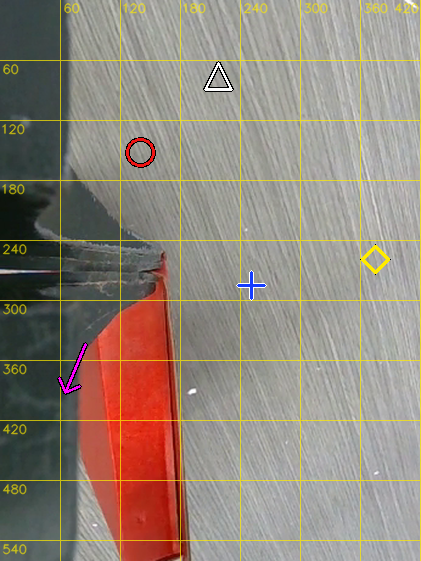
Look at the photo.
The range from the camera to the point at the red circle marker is 22 centimeters.
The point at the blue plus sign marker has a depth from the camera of 26 centimeters.
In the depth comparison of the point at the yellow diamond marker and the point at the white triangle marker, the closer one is the point at the white triangle marker.
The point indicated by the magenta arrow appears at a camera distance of 3 centimeters.
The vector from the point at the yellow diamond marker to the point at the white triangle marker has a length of 14 centimeters.
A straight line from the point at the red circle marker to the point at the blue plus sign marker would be 9 centimeters long.
